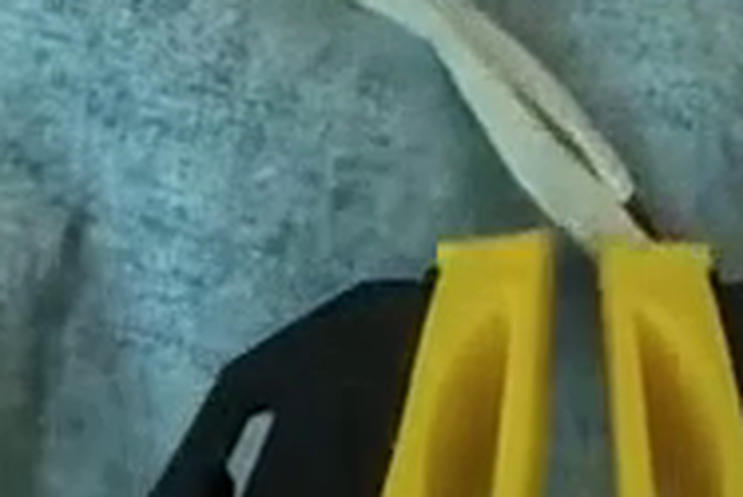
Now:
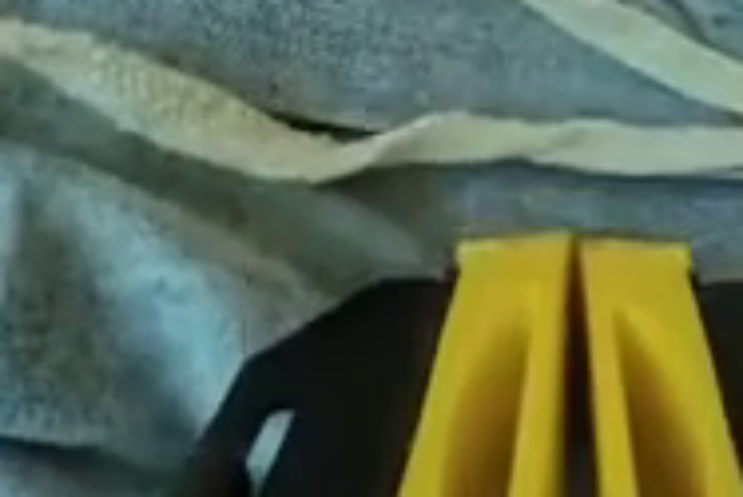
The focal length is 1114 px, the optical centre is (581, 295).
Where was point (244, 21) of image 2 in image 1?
out of view
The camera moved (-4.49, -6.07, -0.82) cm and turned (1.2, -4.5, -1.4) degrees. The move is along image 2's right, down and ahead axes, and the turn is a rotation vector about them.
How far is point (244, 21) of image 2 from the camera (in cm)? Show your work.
Same point in image 1: out of view, so can't triangulate
Depth by eye ≈ 16.0 cm
